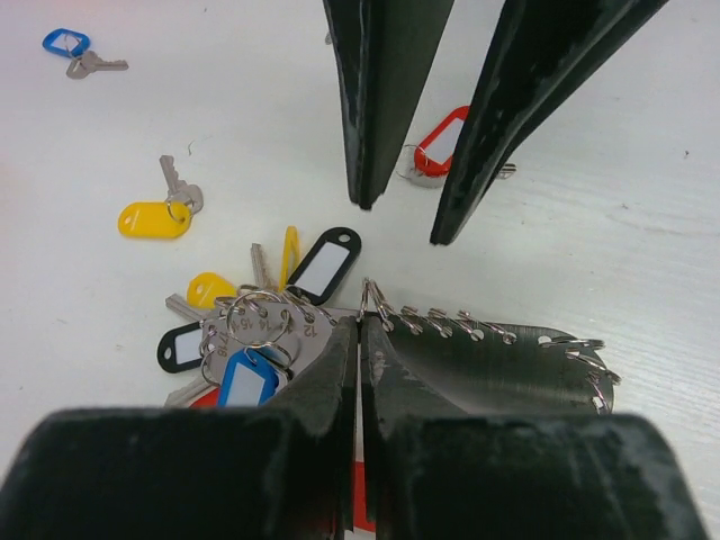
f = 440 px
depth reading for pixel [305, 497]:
44 mm
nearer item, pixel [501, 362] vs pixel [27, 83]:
pixel [501, 362]
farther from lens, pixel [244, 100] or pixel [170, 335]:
pixel [244, 100]
